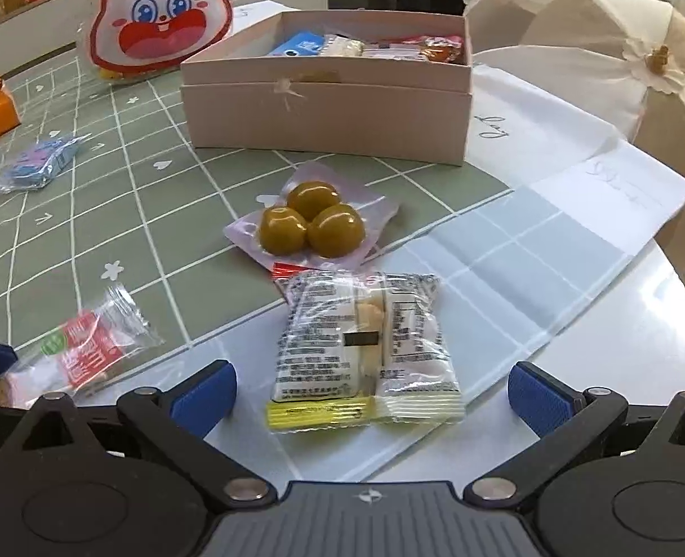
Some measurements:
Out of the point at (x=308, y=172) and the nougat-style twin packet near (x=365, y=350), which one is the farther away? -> The point at (x=308, y=172)
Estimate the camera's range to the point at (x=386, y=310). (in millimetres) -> 152 millimetres
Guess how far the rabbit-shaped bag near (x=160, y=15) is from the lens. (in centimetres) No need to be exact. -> 41 centimetres
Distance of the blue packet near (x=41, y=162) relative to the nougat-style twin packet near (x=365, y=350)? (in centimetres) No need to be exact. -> 34 centimetres
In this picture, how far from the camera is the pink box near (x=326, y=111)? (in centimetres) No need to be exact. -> 25 centimetres
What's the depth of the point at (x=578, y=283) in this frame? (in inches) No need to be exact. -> 7 inches
